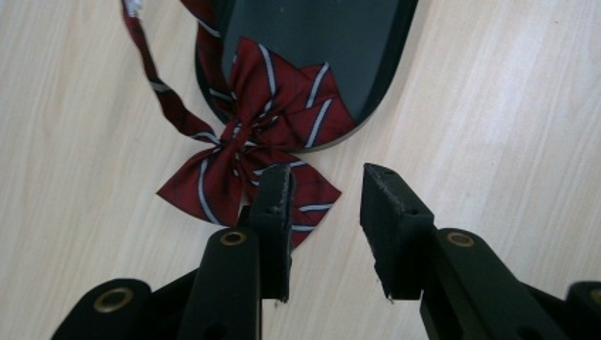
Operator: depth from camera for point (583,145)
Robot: 0.224 metres
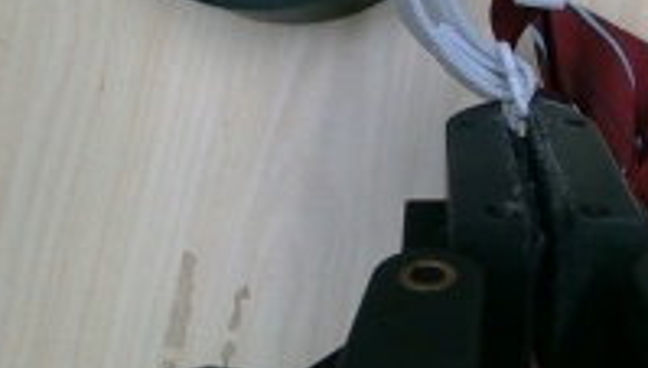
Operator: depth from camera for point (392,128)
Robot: 0.265 metres
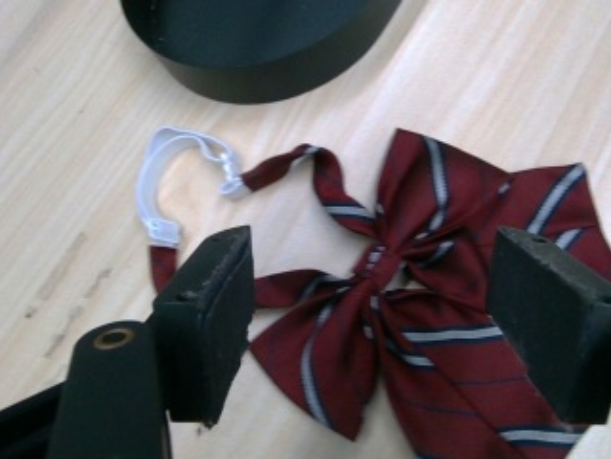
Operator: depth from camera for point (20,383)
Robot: 0.211 metres
